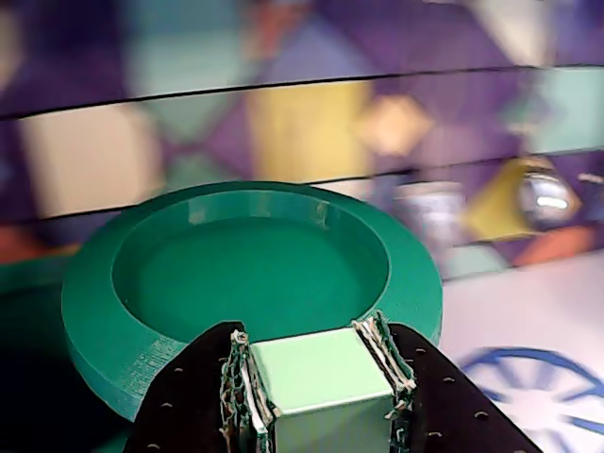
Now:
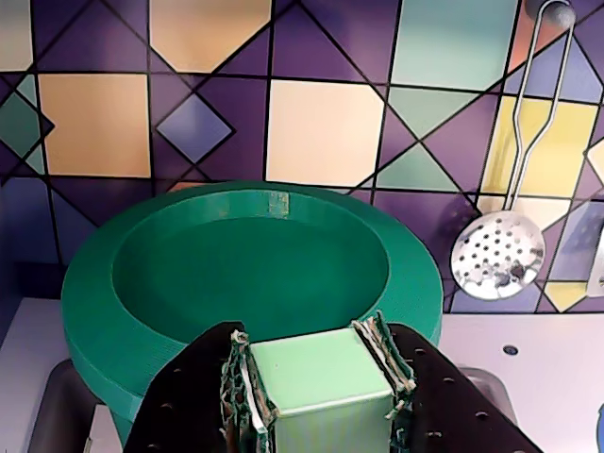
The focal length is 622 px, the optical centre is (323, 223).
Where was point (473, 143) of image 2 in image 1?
[242, 142]
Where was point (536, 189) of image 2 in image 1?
[317, 175]
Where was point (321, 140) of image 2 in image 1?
[87, 164]
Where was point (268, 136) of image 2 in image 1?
[32, 169]
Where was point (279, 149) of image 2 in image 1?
[47, 180]
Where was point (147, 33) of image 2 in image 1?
out of view
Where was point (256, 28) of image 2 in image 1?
out of view
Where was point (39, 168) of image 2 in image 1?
out of view
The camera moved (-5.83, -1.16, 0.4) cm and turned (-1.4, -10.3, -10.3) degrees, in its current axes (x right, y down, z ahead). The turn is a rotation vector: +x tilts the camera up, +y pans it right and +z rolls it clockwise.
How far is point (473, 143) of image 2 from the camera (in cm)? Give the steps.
In image 1: (242, 142)
Lens distortion: small
Corrected for the turn = (242, 142) rotated by (1.4, 10.3, 10.3) degrees = (371, 124)
Disparity in x = 371 − 473 = -102 px
Pixels from centre = 371 − 323 = 48 px
Depth = (focal length × move right − pixels from centre × move ahead) ÷ disparity = (622 × (-5.83) − 48 × 0.4) ÷ (-102) = (-3626.26 − 19.2) ÷ (-102) = -3645.46 ÷ (-102) = 35.7 cm
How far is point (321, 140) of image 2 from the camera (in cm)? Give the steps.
In image 1: (87, 164)
Lens distortion: too large to triangulate
Depth by eye ≈ 34.2 cm
